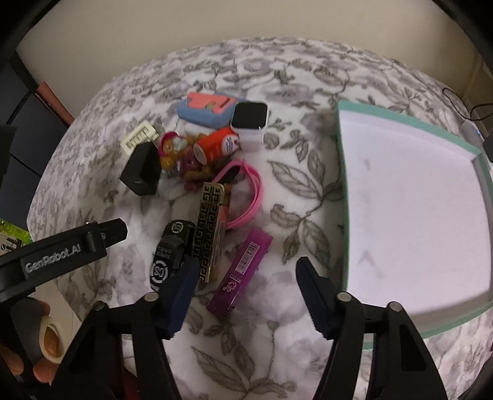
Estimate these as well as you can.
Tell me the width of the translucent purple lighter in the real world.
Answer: 0.019 m
